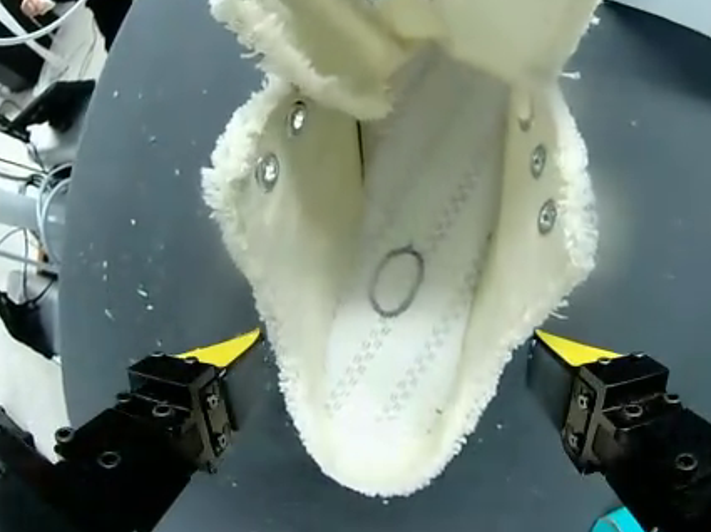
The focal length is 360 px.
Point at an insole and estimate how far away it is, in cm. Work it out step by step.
Position in the image: (430, 178)
Endpoints: (354, 256), (477, 279)
Span in pixels = √((477 - 354)² + (279 - 256)²) = 125 px
Physical span ≈ 5.8 cm
Depth = focal length · physical span / span in pixels = 360 · 5.8 / 125 = 16.7 cm
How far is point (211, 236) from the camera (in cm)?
17.0
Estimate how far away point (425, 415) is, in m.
0.145
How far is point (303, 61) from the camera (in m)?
0.077
